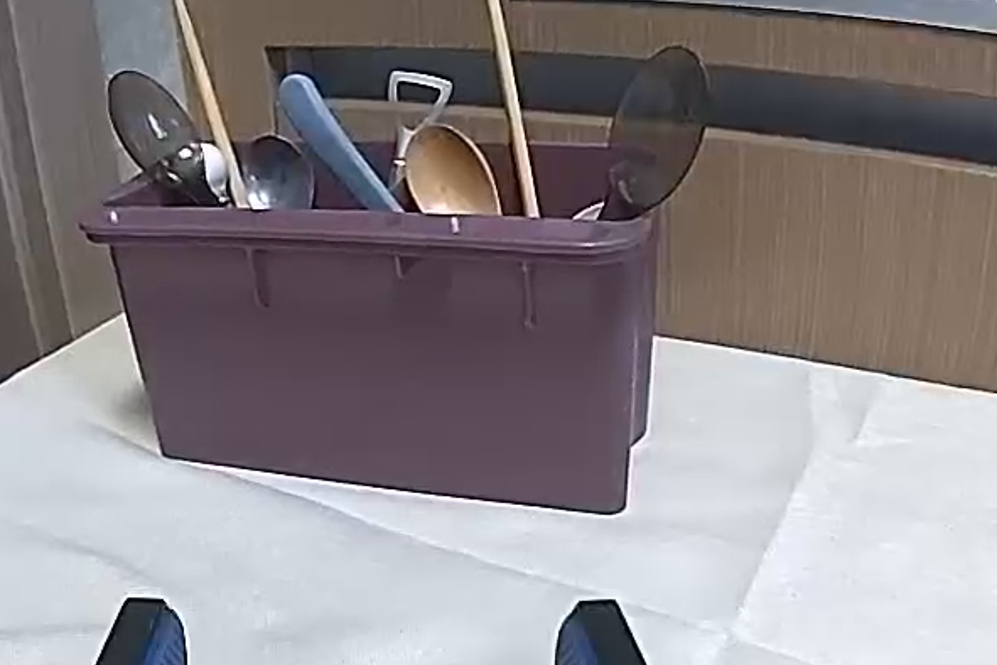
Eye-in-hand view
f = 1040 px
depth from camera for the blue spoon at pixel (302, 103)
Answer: I'd say 33.2 cm.
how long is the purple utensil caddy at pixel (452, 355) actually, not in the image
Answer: It comes to about 18.3 cm.
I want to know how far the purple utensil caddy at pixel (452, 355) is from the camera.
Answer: It's about 33.1 cm away.
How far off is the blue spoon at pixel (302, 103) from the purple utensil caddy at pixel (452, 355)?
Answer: Straight line: 9.5 cm.
